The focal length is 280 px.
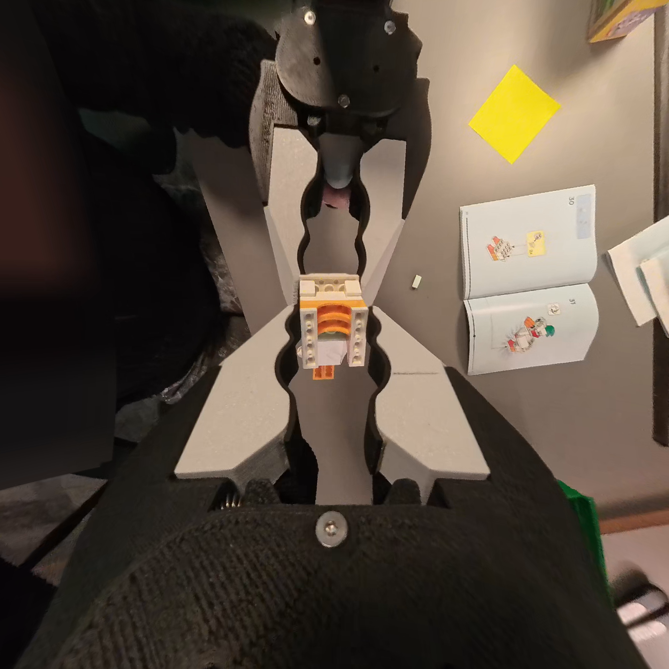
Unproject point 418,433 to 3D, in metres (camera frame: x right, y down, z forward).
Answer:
(0.022, 0.025, 0.072)

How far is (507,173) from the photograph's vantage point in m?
0.37

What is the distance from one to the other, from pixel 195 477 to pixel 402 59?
202 millimetres

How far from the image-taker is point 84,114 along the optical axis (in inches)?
15.09

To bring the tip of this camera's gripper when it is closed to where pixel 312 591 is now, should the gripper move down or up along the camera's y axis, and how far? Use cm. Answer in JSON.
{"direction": "down", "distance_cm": 5.3}

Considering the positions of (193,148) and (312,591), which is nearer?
(312,591)

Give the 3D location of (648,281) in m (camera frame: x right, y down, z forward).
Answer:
(0.433, -0.074, 0.387)

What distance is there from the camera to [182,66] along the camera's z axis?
0.890 ft

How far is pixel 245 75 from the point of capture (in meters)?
0.27

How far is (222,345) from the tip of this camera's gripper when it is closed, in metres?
0.46

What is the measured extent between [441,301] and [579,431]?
0.32 metres

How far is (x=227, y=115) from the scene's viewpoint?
30.1cm

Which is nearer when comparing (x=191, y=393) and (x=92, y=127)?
(x=191, y=393)

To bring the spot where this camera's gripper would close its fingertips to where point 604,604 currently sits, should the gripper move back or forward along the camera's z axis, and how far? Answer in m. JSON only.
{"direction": "back", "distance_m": 0.109}

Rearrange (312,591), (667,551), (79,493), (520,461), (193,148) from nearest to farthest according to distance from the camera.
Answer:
(312,591) < (520,461) < (193,148) < (667,551) < (79,493)

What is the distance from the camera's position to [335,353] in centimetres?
15.9

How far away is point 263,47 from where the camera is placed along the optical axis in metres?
0.25

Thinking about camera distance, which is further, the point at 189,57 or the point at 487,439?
the point at 189,57

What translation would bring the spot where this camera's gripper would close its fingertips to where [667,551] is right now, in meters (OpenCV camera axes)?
(0.566, 0.383, 0.325)

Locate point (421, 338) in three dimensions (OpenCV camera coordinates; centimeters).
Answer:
(13.3, 0.6, 42.8)

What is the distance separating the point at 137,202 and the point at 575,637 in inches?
17.62

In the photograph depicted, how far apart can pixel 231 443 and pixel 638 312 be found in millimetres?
573

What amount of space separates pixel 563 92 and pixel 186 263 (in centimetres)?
54.5

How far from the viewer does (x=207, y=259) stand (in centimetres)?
49.3

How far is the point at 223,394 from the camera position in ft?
0.27

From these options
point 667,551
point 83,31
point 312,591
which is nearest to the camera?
point 312,591

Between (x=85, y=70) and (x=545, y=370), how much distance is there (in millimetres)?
654
